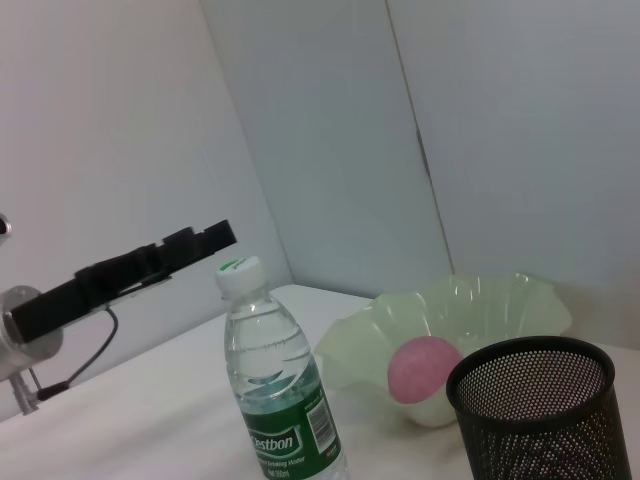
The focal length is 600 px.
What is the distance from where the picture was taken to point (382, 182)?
679 mm

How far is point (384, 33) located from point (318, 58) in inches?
4.73

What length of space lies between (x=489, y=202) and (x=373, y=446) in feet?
0.794

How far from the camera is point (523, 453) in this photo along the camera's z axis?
0.282 meters

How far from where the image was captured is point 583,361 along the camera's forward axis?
316mm

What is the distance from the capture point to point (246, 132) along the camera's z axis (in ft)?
2.973

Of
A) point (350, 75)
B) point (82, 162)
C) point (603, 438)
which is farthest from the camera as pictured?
point (82, 162)

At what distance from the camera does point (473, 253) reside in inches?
23.81

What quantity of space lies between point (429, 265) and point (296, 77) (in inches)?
11.02

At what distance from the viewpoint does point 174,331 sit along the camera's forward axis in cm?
88.3

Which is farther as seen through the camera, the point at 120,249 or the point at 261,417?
the point at 120,249

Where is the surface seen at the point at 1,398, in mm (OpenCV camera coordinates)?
(-407, 196, 764)

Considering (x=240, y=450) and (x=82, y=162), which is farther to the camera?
(x=82, y=162)

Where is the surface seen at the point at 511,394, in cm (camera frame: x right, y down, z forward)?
(10.3, 8.6, 34.2)

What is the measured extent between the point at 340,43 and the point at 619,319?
0.381 metres

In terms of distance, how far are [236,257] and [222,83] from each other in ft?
0.851

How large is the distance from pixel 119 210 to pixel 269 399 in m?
0.513

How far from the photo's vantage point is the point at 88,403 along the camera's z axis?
732 mm

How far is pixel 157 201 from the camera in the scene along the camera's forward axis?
0.852m

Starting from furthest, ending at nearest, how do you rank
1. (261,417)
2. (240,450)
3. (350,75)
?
(350,75) → (240,450) → (261,417)

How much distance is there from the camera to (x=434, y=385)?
450 mm

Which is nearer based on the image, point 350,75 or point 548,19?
point 548,19

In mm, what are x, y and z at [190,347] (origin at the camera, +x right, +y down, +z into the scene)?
(-184, 143, 819)
